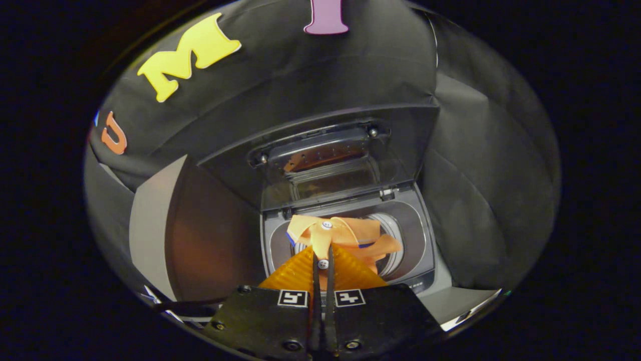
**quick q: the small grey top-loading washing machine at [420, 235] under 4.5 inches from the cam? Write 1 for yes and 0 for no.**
0

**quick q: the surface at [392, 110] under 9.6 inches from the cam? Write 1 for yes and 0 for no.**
1

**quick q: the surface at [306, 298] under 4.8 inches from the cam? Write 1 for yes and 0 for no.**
1

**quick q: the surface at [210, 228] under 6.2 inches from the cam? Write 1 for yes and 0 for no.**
0

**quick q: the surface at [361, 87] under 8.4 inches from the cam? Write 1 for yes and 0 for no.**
0

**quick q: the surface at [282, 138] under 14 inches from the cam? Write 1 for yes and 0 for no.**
1

